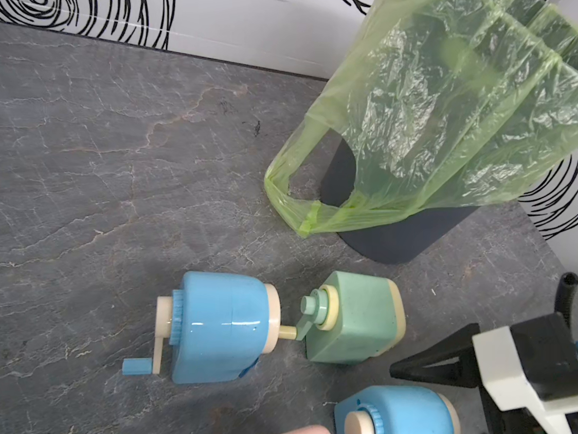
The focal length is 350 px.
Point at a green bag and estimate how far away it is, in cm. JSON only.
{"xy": [470, 89], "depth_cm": 23.7}
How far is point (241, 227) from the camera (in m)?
0.365
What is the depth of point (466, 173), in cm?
26.6
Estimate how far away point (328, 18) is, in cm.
54.4
